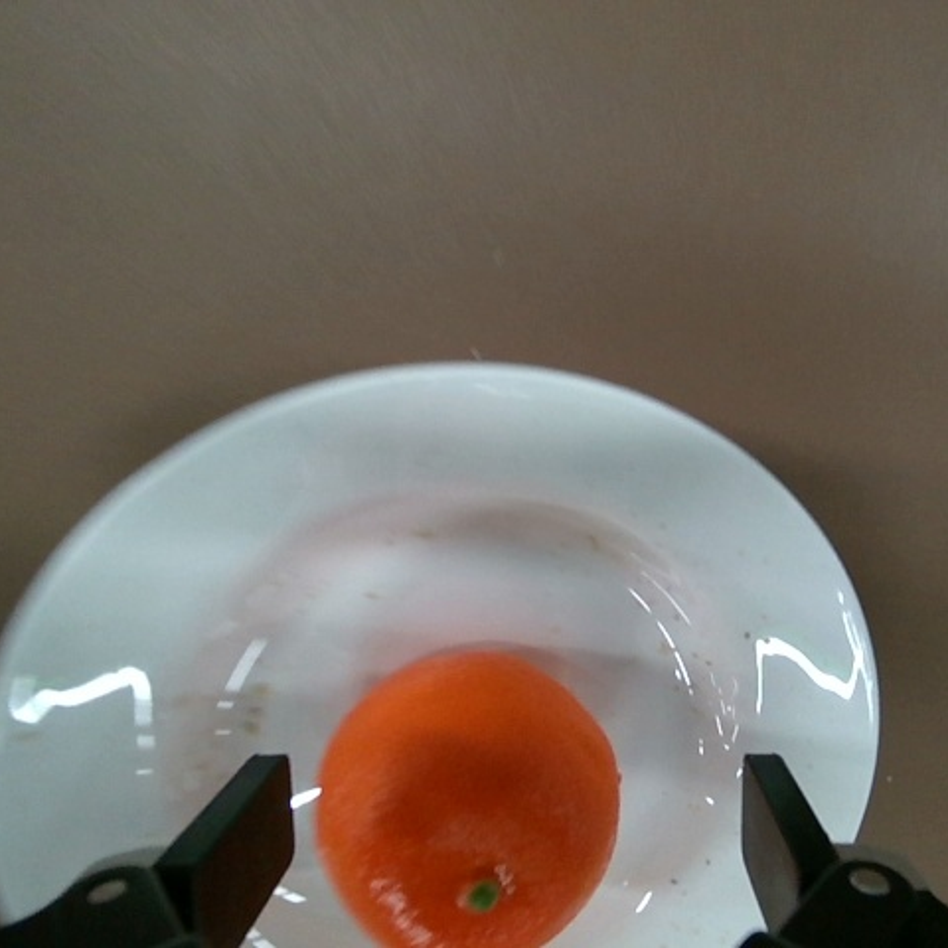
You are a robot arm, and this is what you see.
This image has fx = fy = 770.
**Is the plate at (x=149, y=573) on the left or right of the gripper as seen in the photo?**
Left.

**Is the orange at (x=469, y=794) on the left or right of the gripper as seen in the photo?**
Left.

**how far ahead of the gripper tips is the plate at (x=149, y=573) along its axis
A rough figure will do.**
2 cm.

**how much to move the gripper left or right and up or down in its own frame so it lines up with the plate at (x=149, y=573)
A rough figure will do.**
9 cm left; 4 cm up.

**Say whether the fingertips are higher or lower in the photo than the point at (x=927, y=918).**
Higher.

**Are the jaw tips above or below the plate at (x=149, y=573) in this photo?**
Below.

